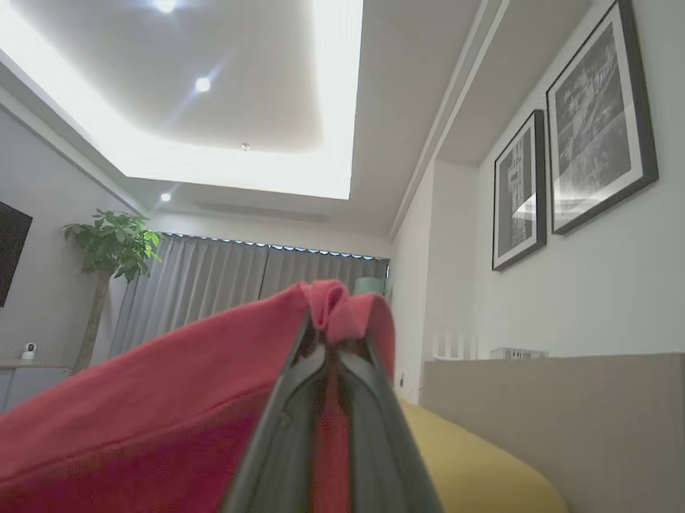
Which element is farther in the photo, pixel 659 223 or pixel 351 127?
pixel 351 127

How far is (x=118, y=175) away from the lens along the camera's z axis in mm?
3601

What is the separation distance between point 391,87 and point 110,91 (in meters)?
2.133

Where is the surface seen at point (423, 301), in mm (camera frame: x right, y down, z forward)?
(481, 267, 2097)

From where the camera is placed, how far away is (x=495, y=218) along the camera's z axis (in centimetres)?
184.2

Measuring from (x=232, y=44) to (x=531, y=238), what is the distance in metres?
1.982

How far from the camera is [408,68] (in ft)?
6.534

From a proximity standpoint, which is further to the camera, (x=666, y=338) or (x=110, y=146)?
(x=110, y=146)

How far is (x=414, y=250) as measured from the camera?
2625 millimetres

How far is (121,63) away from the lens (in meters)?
2.405

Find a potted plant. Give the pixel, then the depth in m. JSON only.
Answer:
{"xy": [112, 245], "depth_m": 3.183}

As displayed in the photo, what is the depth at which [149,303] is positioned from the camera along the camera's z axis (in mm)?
3910

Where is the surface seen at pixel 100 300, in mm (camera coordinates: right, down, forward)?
(-2374, 428, 3319)

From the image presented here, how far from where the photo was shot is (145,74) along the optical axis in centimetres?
247.2

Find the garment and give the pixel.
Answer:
[123,413]

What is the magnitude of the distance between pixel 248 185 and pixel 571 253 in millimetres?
2902

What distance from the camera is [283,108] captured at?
2.614 meters

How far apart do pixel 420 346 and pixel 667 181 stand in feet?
4.545

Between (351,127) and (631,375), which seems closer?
(631,375)
